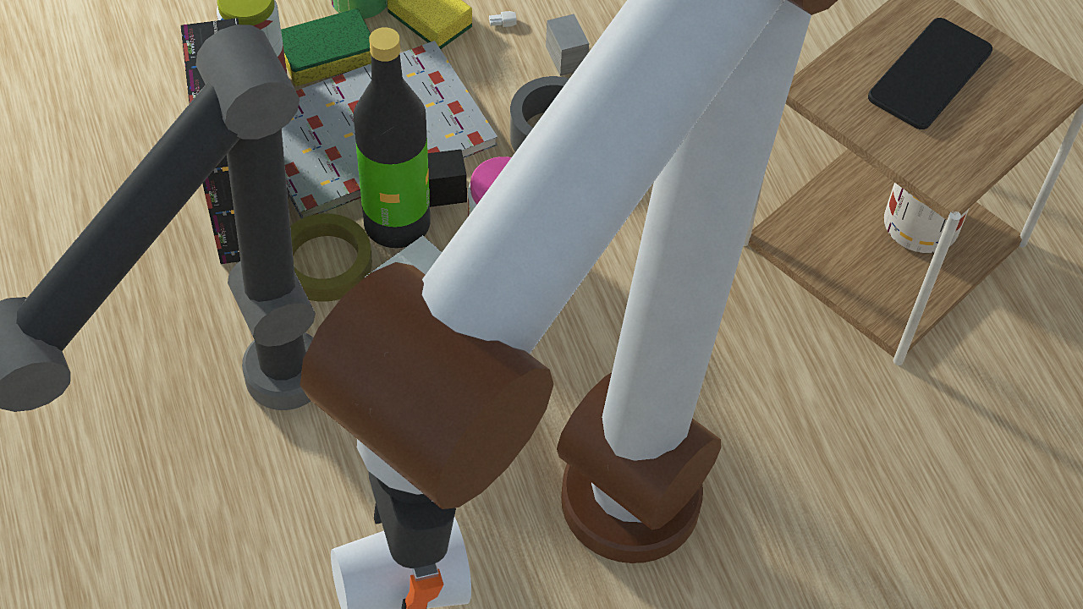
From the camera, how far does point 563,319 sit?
1828 millimetres

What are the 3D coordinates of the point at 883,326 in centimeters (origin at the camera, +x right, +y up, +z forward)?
(37.5, -2.4, 181.9)

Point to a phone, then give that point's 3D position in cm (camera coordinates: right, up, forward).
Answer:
[930, 73], at (39.4, 23.4, 168.4)

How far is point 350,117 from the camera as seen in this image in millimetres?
1959

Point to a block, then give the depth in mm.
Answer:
[447,178], 1870 mm

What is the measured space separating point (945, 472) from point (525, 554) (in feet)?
1.475

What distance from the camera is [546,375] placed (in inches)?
40.69

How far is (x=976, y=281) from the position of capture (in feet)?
6.092

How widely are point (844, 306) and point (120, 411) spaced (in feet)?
2.588

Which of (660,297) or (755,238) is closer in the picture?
(660,297)

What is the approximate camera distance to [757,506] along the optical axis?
1706mm

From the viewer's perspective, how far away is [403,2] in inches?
80.41

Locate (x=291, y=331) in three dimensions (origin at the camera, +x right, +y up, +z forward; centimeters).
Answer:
(-24.8, -2.6, 164.7)

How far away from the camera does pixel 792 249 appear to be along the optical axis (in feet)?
6.148

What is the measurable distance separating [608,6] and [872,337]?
1.865 ft

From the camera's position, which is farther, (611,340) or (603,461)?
(611,340)

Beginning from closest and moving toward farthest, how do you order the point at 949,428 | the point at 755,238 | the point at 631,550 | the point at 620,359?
the point at 620,359 < the point at 631,550 < the point at 949,428 < the point at 755,238

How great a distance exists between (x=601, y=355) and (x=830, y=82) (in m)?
0.380

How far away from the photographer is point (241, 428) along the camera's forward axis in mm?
1738
